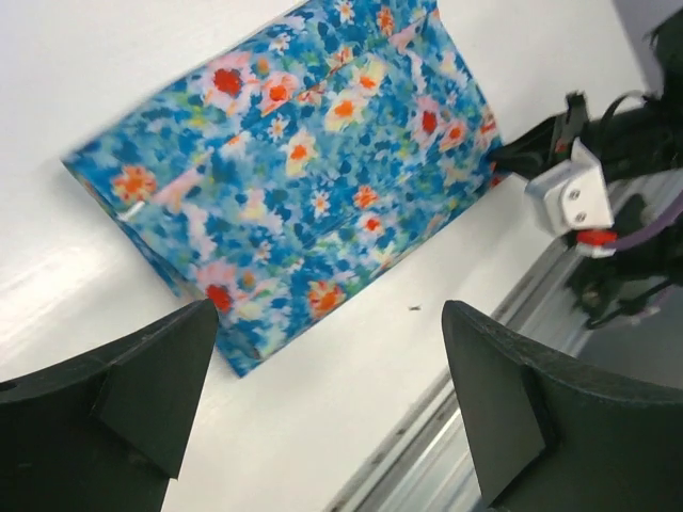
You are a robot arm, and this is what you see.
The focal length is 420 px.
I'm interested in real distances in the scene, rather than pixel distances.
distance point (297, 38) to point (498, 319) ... 31.4 cm
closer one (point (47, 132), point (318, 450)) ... Point (47, 132)
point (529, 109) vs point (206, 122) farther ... Point (529, 109)
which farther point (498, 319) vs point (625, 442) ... Point (498, 319)
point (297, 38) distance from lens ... 31.8 cm
